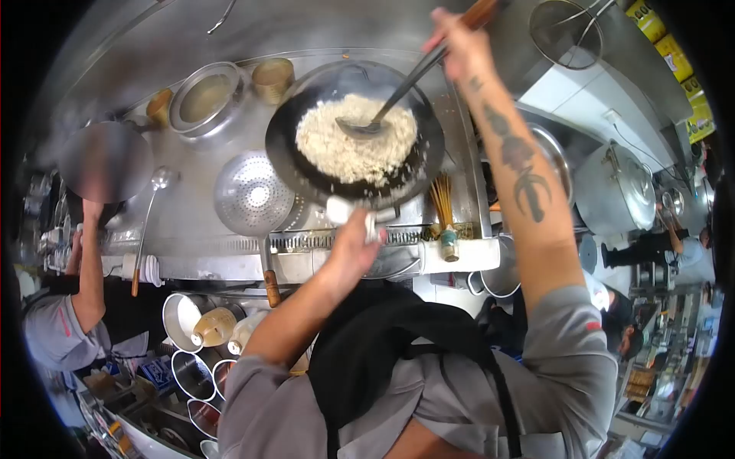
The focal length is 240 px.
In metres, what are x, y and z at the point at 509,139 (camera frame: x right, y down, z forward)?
(0.171, -0.116, 0.235)

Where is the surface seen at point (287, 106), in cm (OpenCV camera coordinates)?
(-21.6, -33.1, 52.2)

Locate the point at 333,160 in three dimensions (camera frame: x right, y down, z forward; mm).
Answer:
(-96, -189, 585)

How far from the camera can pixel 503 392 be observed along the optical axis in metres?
0.167

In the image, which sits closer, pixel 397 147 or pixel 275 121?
pixel 275 121

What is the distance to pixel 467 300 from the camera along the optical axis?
1.429m

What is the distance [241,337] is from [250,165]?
19.66 inches

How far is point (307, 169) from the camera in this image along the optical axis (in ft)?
1.824

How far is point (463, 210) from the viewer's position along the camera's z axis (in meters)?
0.802

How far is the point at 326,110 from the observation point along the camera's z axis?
613 millimetres

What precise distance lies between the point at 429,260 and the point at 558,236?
1.465ft

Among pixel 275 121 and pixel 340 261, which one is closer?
pixel 340 261

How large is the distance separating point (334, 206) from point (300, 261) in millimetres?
277

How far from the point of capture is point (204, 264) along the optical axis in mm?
609

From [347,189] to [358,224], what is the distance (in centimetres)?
20.1

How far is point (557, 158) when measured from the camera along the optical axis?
0.599 m

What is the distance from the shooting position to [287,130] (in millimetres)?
536

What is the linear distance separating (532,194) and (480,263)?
0.463 meters

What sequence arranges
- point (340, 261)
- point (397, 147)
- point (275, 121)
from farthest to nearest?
point (397, 147) > point (275, 121) > point (340, 261)

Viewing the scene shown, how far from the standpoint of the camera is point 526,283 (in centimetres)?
25.3

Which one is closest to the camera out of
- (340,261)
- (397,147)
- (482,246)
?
(340,261)

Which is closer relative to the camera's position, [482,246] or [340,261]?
[340,261]

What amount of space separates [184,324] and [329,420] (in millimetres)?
699
